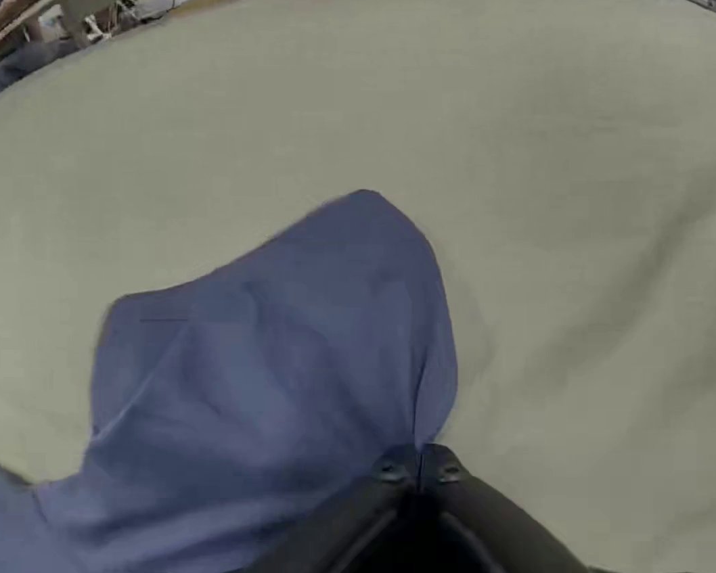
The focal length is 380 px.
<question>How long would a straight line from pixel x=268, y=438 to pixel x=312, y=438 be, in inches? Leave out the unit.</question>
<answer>0.6</answer>
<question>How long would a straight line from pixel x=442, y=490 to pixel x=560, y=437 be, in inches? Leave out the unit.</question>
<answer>2.1</answer>
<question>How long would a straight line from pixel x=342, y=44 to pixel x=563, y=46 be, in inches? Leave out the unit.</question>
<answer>7.4</answer>
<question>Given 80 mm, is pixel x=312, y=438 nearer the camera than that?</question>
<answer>No</answer>
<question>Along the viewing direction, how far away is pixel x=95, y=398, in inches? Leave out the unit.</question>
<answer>5.4</answer>
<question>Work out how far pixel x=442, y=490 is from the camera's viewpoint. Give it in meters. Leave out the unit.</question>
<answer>0.081</answer>
